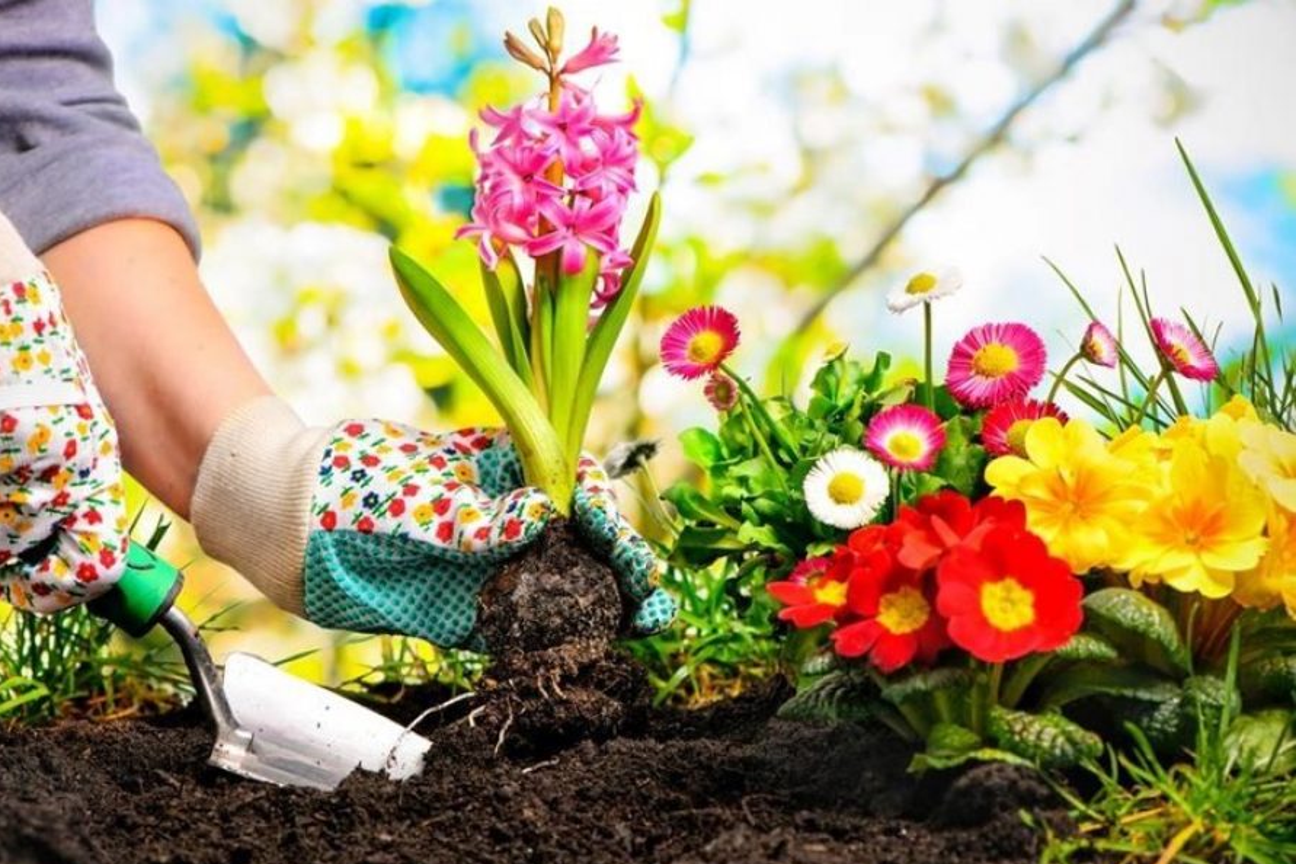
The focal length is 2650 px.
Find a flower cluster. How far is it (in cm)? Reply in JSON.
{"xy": [937, 585], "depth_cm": 90.4}
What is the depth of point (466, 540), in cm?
109.6
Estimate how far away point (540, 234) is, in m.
1.083
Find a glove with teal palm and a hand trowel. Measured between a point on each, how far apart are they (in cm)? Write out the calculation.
Glove with teal palm: at (399, 525), depth ≈ 111.8 cm
Hand trowel: at (147, 600), depth ≈ 109.6 cm
Offset in the image plane ≈ 10.7 cm
Depth offset = 111.8 - 109.6 = 2.2 cm
Total distance = √(offset in the image plane² + depth offset²) = √(10.7² + 2.2²) = 10.9 cm
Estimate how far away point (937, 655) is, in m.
0.915
